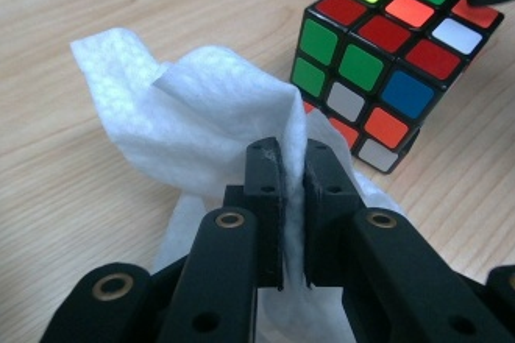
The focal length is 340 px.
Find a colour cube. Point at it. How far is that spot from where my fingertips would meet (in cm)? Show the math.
Where the fingertips would meet: pixel (283, 178), depth ≈ 11.4 cm
Colour cube: pixel (395, 35), depth ≈ 11.5 cm
Forward = object depth − fingertip depth = 11.5 − 11.4 = 0.1 cm
Right of the fingertips ≈ 3.9 cm
Down from the fingertips ≈ -4.9 cm
Total distance = √(forward² + right² + down²) = √(0.1² + 3.9² + (-4.9)²) = 6.3 cm
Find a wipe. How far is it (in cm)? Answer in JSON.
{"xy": [186, 109], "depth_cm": 8.6}
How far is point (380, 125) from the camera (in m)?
0.130
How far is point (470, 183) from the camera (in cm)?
15.3
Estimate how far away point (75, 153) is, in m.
0.146
